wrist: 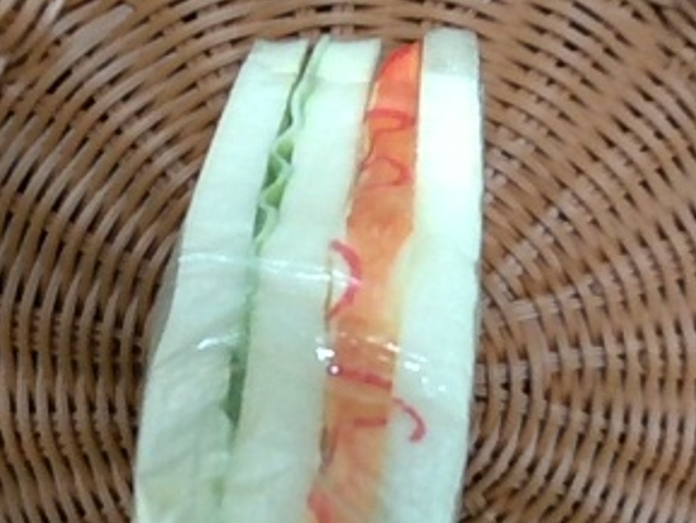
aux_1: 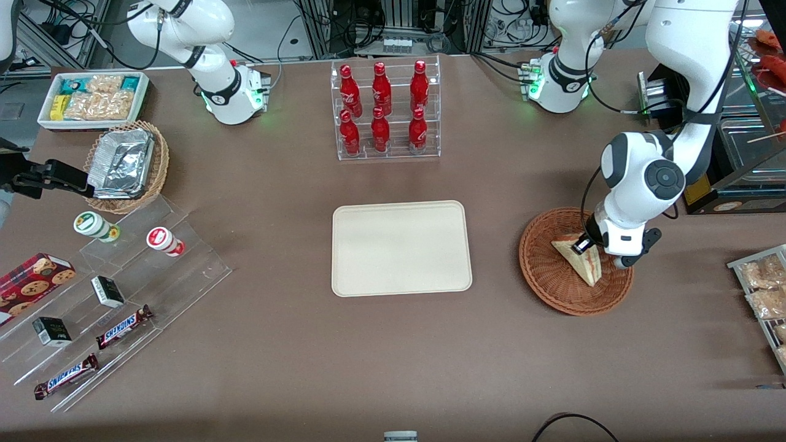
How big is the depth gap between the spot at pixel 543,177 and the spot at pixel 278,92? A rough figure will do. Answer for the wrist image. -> 0.04m
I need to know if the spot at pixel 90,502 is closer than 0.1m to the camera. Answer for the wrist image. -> no
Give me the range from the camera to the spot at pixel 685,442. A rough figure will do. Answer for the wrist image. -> 0.23m
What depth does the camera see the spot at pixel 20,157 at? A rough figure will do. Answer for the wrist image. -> 0.22m
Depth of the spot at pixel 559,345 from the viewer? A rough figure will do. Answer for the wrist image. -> 0.23m
